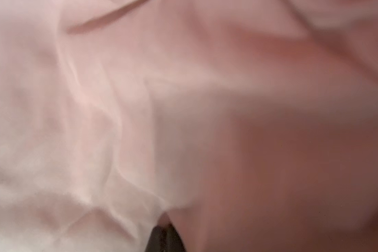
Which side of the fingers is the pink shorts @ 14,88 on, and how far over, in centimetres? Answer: Left by 6.8 cm
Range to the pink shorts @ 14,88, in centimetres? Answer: 11.0 cm
